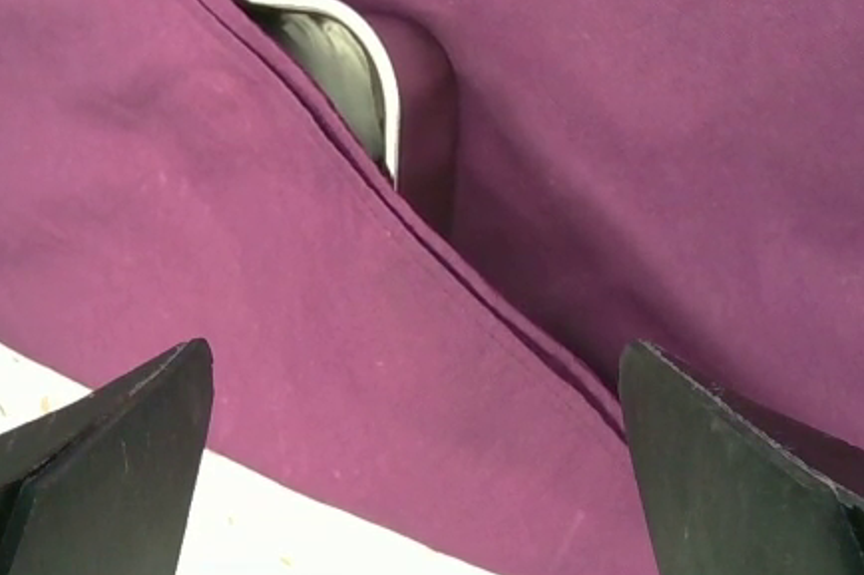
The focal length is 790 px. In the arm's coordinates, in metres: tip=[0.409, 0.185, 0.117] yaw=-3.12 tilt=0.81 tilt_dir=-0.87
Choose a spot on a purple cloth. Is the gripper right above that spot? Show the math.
Purple cloth: at (731, 14)
Spot straight below the gripper: (608, 247)
Gap right in the image: about 0.029 m
Gap up in the image: about 0.065 m
Image right, in the arm's axes = (cos(yaw), sin(yaw)) = (cos(-3.12), sin(-3.12)) = (-1.000, -0.022)
Image up, in the arm's axes = (-sin(yaw), cos(yaw)) = (0.022, -1.000)
Move = gap right * image right + gap up * image up = 0.029 * (-1.000, -0.022) + 0.065 * (0.022, -1.000) = (-0.028, -0.066) m
New position = tip + move = (0.409, 0.185) + (-0.028, -0.066) = (0.381, 0.119) m
Distance to move = sqrt((-0.028)^2 + (-0.066)^2) = 0.072 m
Lined up (within 0.02 m)? 0.072 >= 0.02, so no
